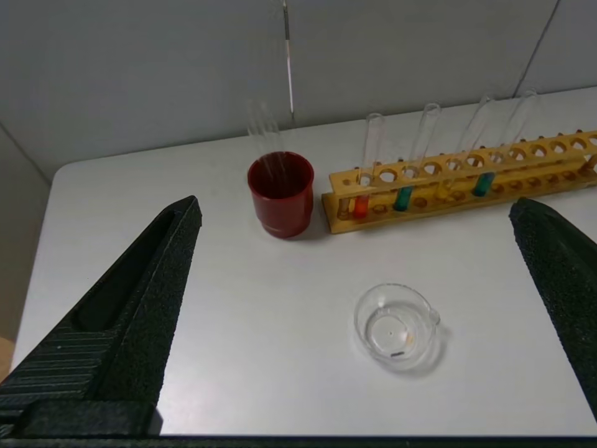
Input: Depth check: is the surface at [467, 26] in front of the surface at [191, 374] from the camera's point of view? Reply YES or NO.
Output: NO
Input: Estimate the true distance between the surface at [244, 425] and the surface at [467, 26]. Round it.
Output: 60 cm
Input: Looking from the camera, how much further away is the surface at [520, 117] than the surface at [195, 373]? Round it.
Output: 18 cm
